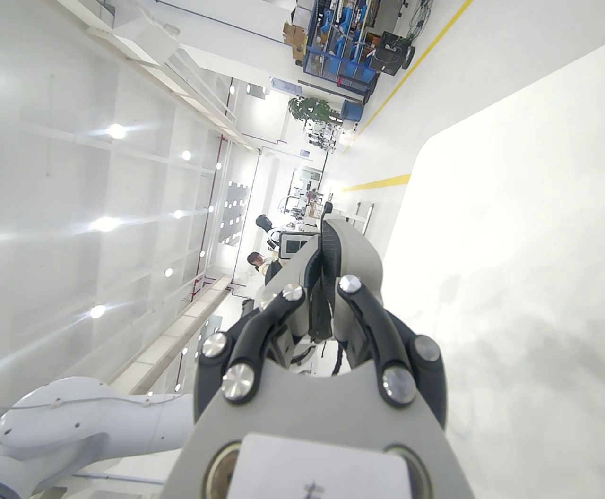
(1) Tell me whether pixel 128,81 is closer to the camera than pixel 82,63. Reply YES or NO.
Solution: NO
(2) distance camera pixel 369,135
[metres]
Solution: 3.73 metres
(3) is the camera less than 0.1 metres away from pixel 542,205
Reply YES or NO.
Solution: NO
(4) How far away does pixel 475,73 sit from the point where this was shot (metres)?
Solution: 1.45 metres
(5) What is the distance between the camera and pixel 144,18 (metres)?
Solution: 3.05 metres
